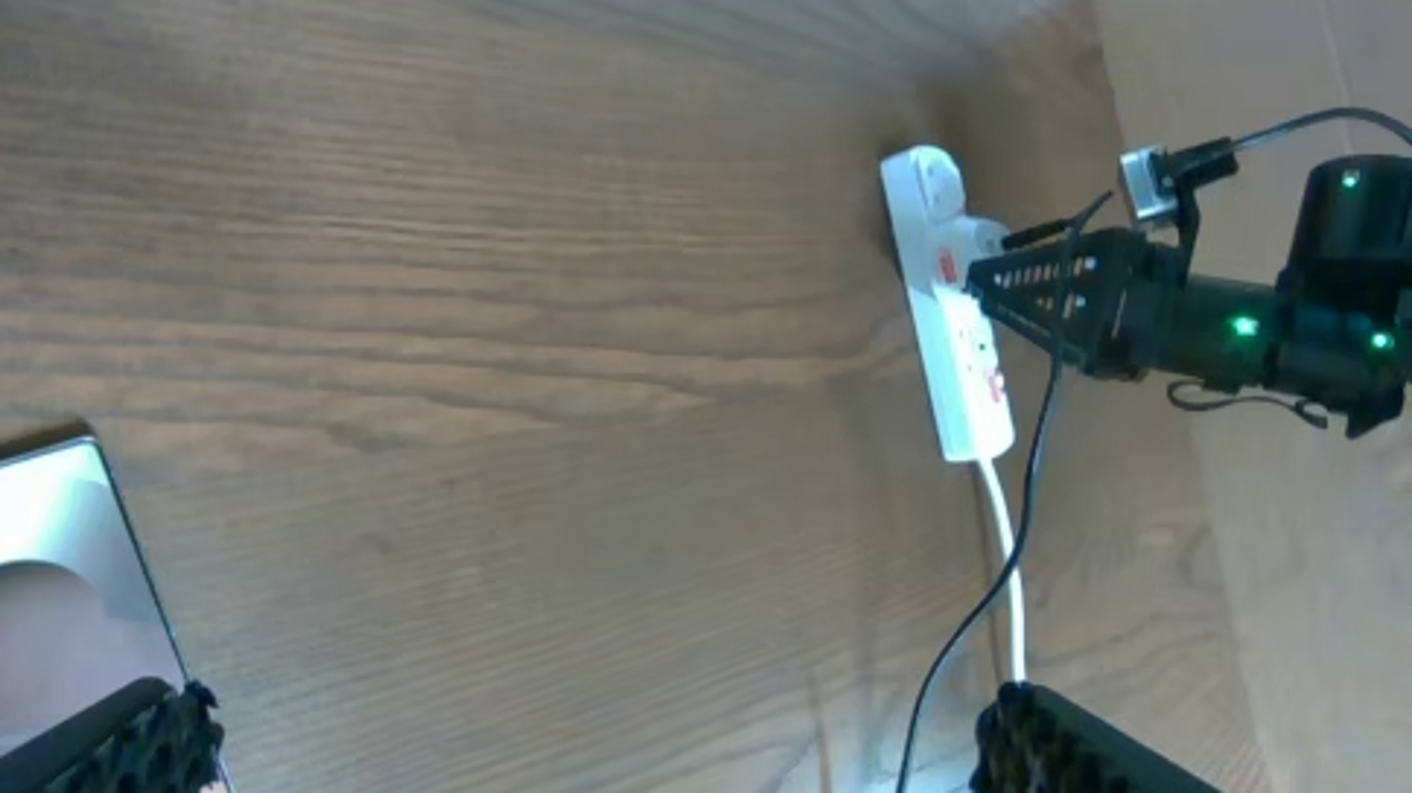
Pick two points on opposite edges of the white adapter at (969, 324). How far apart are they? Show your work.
Real size: about 20.4 cm
Edges: (930, 147), (998, 454)
Size in the image = sqrt((998 - 930)^2 + (454 - 147)^2) = 314 px
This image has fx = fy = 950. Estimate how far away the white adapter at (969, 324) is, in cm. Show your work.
Distance from the camera = focal length * real size / size in the image = 950 * 20.4 / 314 = 61.7 cm
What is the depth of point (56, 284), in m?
0.30
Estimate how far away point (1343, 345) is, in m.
0.47
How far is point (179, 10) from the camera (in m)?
0.34
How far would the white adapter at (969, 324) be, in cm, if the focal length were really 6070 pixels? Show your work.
Distance from the camera = focal length * real size / size in the image = 6070 * 20.4 / 314 = 394.4 cm
